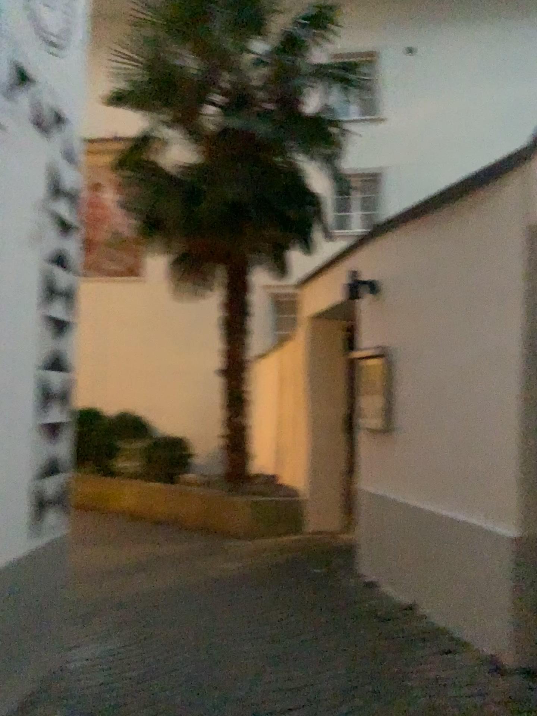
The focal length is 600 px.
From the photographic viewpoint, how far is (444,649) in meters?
3.01

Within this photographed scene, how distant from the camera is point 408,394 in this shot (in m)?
3.81

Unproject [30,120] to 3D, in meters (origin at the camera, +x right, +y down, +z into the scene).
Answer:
(-1.05, -1.02, 2.65)

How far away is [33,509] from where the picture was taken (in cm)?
275

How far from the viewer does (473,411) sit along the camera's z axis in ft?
10.4

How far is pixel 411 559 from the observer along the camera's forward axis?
3604mm

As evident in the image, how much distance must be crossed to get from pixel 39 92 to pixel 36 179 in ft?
1.34

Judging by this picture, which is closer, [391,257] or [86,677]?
[86,677]

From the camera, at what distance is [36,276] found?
2.75 m

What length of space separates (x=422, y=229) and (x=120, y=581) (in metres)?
3.24

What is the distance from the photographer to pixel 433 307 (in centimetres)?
362

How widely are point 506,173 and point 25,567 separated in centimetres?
303

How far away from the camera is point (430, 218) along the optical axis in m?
3.72

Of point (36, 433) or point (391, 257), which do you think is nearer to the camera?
point (36, 433)

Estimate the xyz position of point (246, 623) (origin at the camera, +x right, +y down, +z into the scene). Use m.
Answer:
(-0.12, 1.59, 3.48)

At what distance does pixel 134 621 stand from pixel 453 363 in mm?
2389

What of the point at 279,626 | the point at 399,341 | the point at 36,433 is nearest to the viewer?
the point at 36,433

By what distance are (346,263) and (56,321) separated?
96.3 inches

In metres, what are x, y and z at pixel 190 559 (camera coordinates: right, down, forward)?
(-0.64, 1.74, 4.97)

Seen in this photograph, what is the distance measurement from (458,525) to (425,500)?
397mm

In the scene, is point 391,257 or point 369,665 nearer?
point 369,665

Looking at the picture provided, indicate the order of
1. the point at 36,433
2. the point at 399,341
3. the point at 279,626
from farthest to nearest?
the point at 399,341 > the point at 279,626 > the point at 36,433

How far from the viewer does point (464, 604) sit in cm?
306
